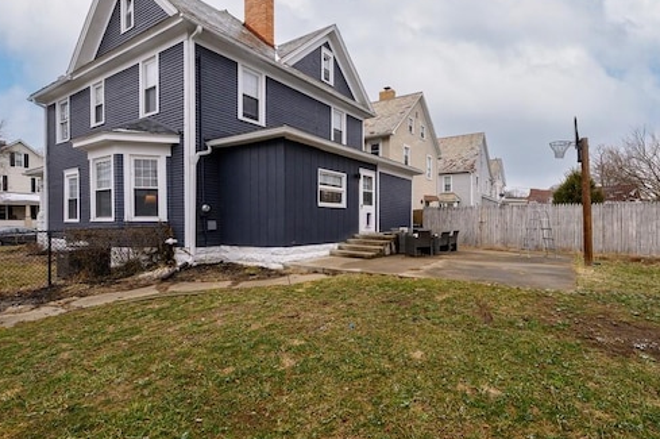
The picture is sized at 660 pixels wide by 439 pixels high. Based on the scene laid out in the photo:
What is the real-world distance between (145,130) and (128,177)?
1318mm

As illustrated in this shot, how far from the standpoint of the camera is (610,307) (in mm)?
4430

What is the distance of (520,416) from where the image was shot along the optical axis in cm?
225

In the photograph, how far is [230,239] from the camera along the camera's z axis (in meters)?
10.1

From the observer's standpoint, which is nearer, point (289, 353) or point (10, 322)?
point (289, 353)

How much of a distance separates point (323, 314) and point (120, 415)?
2389 mm

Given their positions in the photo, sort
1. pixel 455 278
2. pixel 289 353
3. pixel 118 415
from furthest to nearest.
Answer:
pixel 455 278, pixel 289 353, pixel 118 415

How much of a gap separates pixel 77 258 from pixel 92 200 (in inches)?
126

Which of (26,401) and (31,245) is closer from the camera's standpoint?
(26,401)

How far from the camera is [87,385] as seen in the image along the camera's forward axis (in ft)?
10.3

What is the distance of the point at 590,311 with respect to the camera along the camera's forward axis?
13.9ft

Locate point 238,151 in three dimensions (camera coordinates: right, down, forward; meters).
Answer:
(-2.37, -1.79, 9.95)

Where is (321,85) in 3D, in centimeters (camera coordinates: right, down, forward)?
(-20, -488, 1331)

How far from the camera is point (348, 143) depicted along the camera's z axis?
15477 millimetres

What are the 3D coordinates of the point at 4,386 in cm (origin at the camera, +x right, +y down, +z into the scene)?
(-267, 140, 328)

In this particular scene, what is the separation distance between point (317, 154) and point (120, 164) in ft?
17.0

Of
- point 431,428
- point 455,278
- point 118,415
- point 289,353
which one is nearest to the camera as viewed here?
point 431,428

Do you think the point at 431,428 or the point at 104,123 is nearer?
the point at 431,428

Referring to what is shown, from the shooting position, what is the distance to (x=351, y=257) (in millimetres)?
9879

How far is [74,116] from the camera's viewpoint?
14468mm

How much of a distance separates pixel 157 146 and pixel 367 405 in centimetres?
964

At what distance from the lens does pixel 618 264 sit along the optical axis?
341 inches

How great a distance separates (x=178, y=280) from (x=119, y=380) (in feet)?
16.5
